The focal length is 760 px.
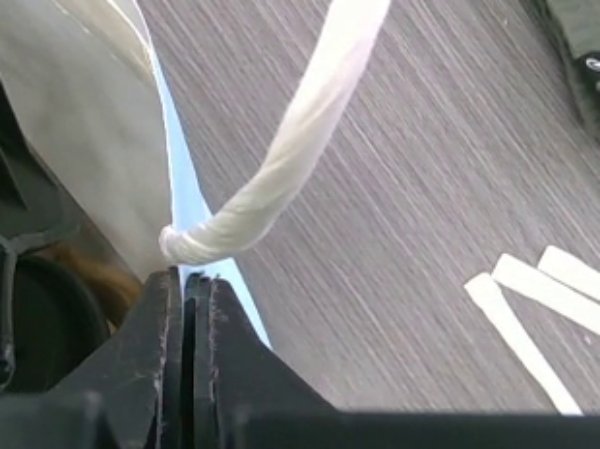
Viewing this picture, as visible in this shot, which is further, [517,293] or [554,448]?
[517,293]

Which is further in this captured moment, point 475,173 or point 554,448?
point 475,173

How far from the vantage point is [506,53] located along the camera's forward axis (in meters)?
0.427

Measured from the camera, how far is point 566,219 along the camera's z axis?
1.377 ft

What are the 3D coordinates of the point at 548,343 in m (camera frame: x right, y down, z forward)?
(0.127, 0.061, 0.409)

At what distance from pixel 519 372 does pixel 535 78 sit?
0.158 meters

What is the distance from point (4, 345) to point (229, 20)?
1.005ft

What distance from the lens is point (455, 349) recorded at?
40.0 centimetres

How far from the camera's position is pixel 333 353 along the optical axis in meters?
0.388

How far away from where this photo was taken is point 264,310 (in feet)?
1.260

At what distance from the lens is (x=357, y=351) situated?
0.390m

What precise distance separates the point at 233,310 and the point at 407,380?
28.5 centimetres

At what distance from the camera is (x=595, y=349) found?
16.25 inches

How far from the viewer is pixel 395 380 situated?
39.2 cm

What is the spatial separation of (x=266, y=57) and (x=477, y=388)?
202 mm

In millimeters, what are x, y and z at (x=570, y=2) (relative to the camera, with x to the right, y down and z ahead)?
(134, -111, 394)

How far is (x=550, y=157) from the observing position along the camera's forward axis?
1.387ft

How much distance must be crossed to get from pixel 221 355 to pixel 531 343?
0.330m

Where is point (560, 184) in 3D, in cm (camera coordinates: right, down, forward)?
(13.7, -2.1, 42.2)

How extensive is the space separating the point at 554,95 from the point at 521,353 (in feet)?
0.460
